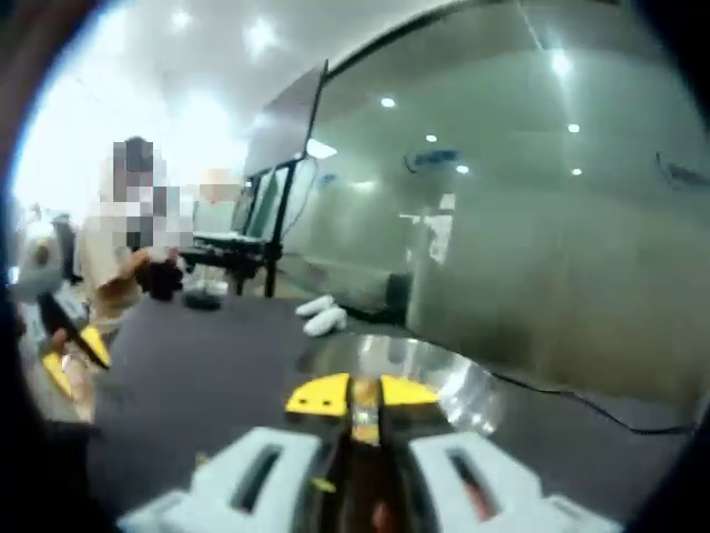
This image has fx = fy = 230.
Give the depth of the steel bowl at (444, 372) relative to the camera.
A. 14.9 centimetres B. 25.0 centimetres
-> B.
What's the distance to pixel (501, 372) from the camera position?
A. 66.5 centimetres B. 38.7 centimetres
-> B.
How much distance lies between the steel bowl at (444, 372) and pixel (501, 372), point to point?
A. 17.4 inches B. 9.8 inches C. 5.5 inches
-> B.
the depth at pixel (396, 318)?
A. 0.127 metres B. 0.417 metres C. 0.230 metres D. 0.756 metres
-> D.
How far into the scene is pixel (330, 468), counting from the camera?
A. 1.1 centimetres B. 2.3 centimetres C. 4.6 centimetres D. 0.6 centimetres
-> C.
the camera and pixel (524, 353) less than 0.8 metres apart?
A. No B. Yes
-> B.
